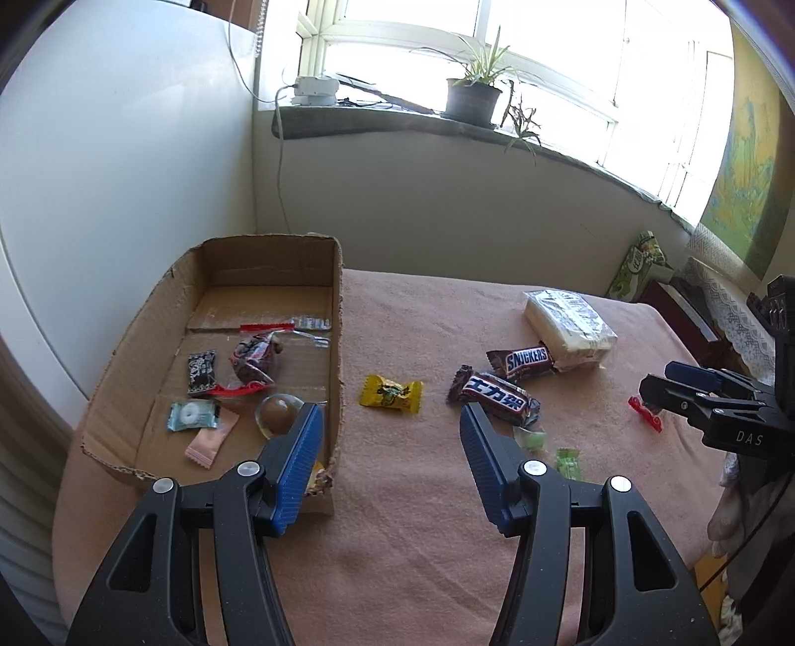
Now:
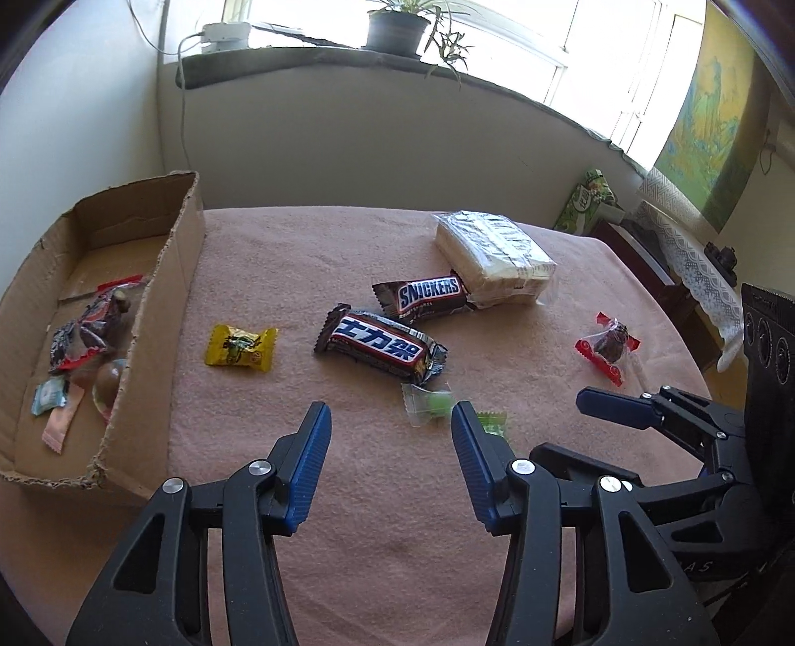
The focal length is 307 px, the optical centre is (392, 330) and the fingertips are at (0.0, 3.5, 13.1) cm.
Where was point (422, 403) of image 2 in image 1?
[524, 440]
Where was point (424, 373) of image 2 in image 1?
[525, 419]
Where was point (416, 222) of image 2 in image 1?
[508, 297]
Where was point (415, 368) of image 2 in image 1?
[521, 416]
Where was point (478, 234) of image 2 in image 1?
[559, 312]
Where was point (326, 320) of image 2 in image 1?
[455, 377]
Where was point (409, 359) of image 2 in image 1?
[518, 409]
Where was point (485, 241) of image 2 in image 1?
[566, 318]
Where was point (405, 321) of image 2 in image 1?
[511, 381]
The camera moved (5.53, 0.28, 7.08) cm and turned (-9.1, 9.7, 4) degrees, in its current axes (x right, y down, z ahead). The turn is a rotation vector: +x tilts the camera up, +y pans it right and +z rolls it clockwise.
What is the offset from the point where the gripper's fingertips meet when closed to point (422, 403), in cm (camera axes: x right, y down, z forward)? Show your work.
In image 1: (524, 440)
Lens distortion: too large to triangulate
Depth by eye ≈ 17.1 cm
Right of the camera = (x - centre x) * depth / focal length = (422 - 392) * 17.1 / 307 = 1.7 cm
Down from the camera = (y - centre y) * depth / focal length = (403 - 330) * 17.1 / 307 = 4.1 cm
Offset = (right, down, depth) - fingertips = (1.7, 4.1, 17.1) - (0.0, 3.5, 13.1) = (1.7, 0.6, 4.0) cm
Between the fingers? no
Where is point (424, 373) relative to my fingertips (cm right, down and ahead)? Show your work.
In image 1: (525, 419)
Lens distortion: too large to triangulate
Depth by eye ≈ 18.8 cm
Right of the camera = (x - centre x) * depth / focal length = (424 - 392) * 18.8 / 307 = 2.0 cm
Down from the camera = (y - centre y) * depth / focal length = (373 - 330) * 18.8 / 307 = 2.6 cm
Offset = (right, down, depth) - fingertips = (2.0, 2.6, 18.8) - (0.0, 3.5, 13.1) = (2.0, -0.9, 5.7) cm
Between the fingers? no
